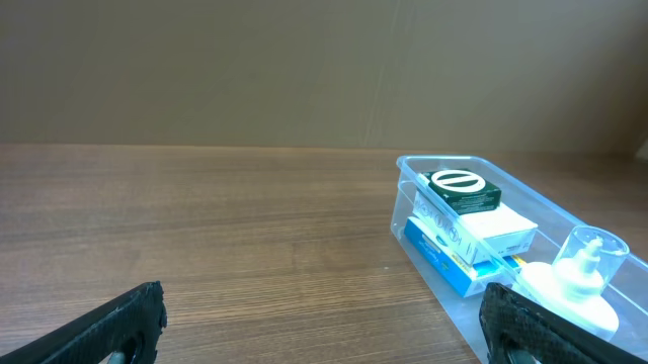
Which is farther from the spot the photo was taken from, pixel (337, 268) or pixel (356, 213)?

pixel (356, 213)

Which is farther from the spot the photo was taken from, pixel (104, 173) or pixel (355, 252)?

pixel (104, 173)

Tell me how far into the scene pixel (479, 339) sits, measured from the camera. (in cm)

30.0

